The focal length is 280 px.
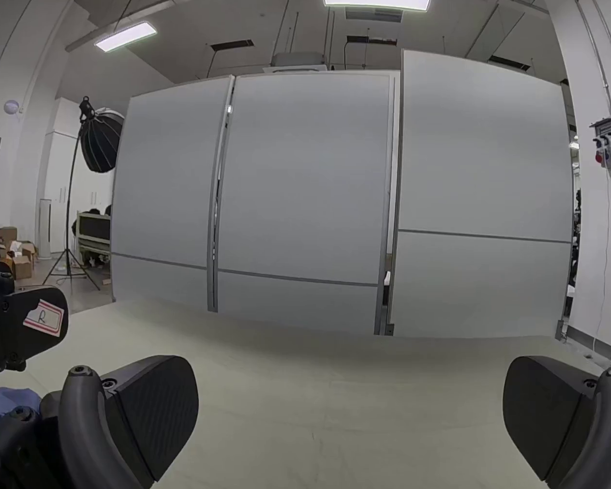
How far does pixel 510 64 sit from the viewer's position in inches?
183.01

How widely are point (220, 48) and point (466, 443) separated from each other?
8493mm

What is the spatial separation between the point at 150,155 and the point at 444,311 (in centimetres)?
208.7

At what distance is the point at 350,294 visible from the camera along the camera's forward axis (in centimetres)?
143.6

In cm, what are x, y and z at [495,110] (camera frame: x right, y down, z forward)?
(107.3, -78.3, 119.9)

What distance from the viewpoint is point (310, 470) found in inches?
15.23

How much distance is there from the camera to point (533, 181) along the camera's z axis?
3.863ft

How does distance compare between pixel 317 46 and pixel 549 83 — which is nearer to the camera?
pixel 549 83

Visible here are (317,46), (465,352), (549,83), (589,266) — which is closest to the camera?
(465,352)

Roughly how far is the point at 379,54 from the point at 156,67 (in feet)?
22.381

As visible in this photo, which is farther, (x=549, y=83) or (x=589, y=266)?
(x=589, y=266)

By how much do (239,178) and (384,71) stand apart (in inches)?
41.84

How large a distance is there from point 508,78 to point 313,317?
187.7 centimetres

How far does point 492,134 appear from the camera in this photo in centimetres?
121.5

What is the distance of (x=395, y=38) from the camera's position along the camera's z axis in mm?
5145

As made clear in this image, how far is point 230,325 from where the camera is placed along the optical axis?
1082 millimetres

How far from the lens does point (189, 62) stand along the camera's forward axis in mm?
6687

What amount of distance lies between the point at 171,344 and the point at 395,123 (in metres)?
1.477

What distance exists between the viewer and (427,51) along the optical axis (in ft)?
17.403

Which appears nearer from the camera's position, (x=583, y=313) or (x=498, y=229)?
(x=498, y=229)

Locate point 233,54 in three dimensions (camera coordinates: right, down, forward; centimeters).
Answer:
(-222.8, -522.5, 642.1)

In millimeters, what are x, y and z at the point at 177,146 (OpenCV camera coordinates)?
(-848, -614, 1615)

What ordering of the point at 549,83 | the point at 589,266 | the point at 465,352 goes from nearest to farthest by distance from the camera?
1. the point at 465,352
2. the point at 549,83
3. the point at 589,266
